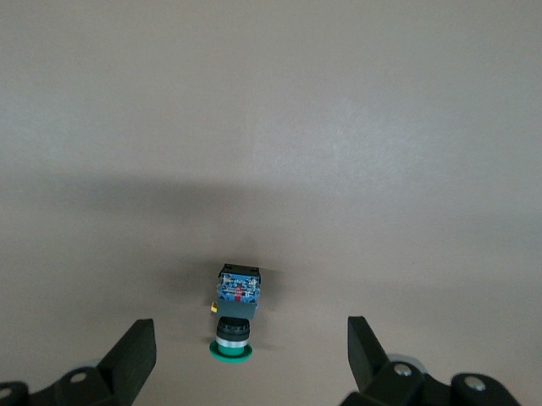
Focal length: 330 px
please estimate depth for the button at (237,315)
Answer in cm. Roughly is fine. Answer in JSON. Answer: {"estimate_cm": 27}
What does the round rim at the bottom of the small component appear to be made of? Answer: Green plastic
So how far away from us is pixel (281,85) in this picture in cm? Roughly is fine. Answer in JSON. Answer: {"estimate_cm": 28}
Pixel (466,363) — depth in cm? Roughly is fine. Answer in JSON. Answer: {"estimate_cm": 31}
i need the depth for pixel (197,188)
Answer in cm. Roughly is fine. Answer in JSON. Answer: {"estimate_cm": 29}
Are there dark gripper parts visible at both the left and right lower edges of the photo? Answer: Yes, dark gripper parts are visible on both sides.
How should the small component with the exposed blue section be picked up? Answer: Gently, gripping it by its sides
